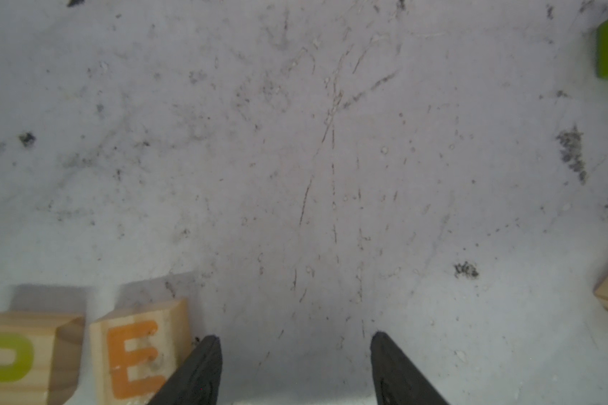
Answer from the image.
Question: Figure out the distance from the fingertips to the block near (21, 350). (Unit: inches) A rough figure will do.
Answer: 4 inches

